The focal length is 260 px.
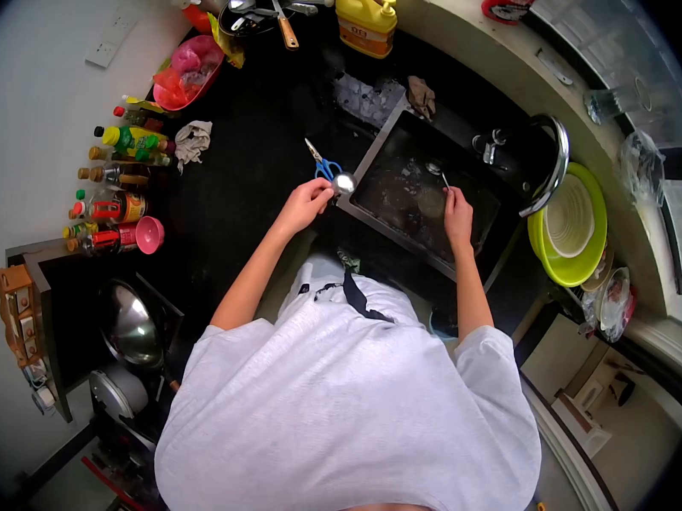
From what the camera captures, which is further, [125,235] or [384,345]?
[125,235]

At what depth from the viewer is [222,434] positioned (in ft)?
0.57

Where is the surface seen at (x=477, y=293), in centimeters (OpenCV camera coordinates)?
(27.0, 7.4, 46.3)

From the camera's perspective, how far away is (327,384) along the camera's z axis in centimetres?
25.0

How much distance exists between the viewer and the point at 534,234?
1.873 feet

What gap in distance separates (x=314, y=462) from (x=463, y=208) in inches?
21.96

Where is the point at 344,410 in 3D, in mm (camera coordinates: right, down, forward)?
(6, 149, 222)

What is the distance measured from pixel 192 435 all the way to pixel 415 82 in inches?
31.05

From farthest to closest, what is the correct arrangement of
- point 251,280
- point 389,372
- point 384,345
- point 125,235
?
point 125,235, point 251,280, point 384,345, point 389,372

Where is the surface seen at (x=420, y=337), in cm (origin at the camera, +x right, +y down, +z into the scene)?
(12.8, 13.1, 39.3)

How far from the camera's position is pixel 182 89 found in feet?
1.69

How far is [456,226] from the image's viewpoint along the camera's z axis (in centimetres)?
54.1

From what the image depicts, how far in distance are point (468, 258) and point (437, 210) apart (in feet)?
1.06

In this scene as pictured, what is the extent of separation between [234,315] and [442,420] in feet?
1.15

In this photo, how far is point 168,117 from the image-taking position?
60.5 centimetres

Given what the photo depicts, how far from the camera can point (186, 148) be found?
0.66 metres

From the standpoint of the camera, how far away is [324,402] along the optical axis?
228 mm

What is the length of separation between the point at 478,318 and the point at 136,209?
3.110ft

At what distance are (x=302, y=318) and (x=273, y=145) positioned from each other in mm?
560

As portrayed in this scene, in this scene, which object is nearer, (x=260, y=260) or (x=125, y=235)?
(x=260, y=260)

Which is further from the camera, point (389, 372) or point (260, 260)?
point (260, 260)

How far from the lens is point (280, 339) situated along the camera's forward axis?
276 millimetres

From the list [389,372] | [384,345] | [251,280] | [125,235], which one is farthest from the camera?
[125,235]
